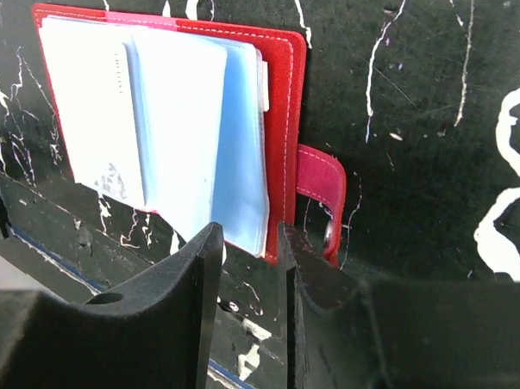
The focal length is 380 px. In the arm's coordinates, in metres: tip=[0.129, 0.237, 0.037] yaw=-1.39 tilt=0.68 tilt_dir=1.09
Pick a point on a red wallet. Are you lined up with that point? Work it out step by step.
Red wallet: pixel (305, 171)
Spot straight below the gripper: (276, 206)
Gap right in the image ≈ 0.013 m
Gap up in the image ≈ 0.019 m
Image right, in the arm's axes = (cos(yaw), sin(yaw)) = (cos(-1.39), sin(-1.39)) = (0.180, -0.984)
Image up, in the arm's axes = (-sin(yaw), cos(yaw)) = (0.984, 0.180)
Move = gap right · image right + gap up · image up = 0.013 · (0.180, -0.984) + 0.019 · (0.984, 0.180) = (0.021, -0.009) m
Target = tip + move = (0.129, 0.237) + (0.021, -0.009) = (0.150, 0.228) m
Distance to move = √(0.021² + (-0.009)²) = 0.023 m
Lined up (within 0.02 m)? 0.023 ≥ 0.02, so no
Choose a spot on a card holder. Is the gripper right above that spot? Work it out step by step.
Card holder: pixel (280, 45)
Spot straight below the gripper: (276, 206)
Gap right in the image ≈ 0.001 m
Gap up in the image ≈ 0.067 m
Image right, in the arm's axes = (cos(yaw), sin(yaw)) = (cos(-1.39), sin(-1.39)) = (0.180, -0.984)
Image up, in the arm's axes = (-sin(yaw), cos(yaw)) = (0.984, 0.180)
Move = gap right · image right + gap up · image up = 0.001 · (0.180, -0.984) + 0.067 · (0.984, 0.180) = (0.066, 0.011) m
Target = tip + move = (0.129, 0.237) + (0.066, 0.011) = (0.195, 0.248) m
Distance to move = √(0.066² + 0.011²) = 0.067 m
Lined up (within 0.02 m)? 0.067 ≥ 0.02, so no
